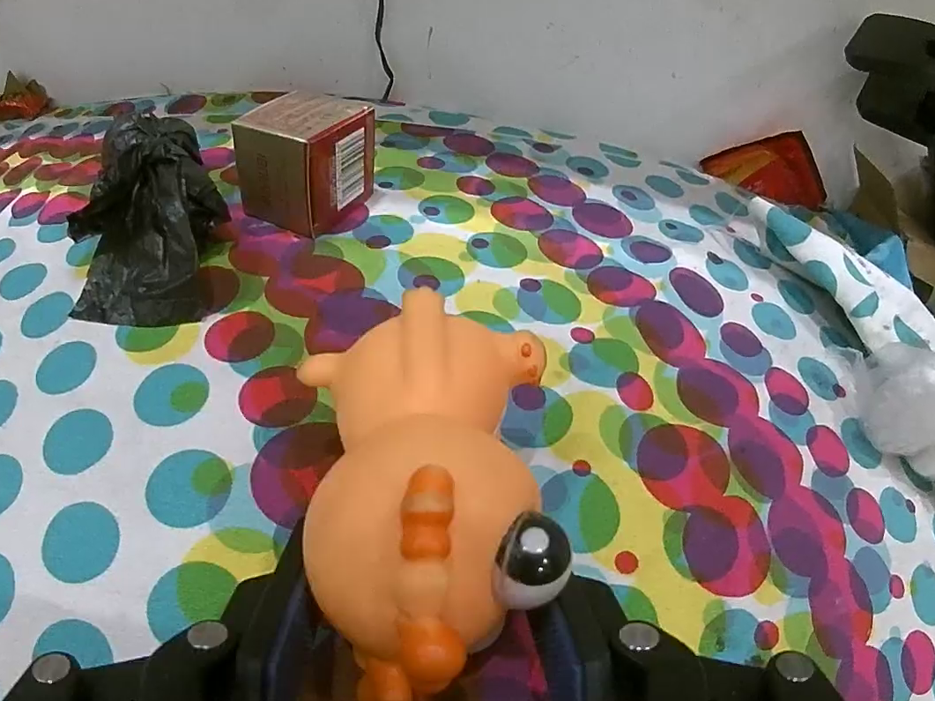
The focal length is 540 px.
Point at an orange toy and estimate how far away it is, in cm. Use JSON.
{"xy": [428, 535], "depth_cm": 7.8}
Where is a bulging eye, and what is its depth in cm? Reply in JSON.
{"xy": [536, 551], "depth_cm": 8.0}
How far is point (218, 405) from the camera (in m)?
0.15
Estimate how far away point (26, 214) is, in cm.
21.7
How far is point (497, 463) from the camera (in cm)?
9.3
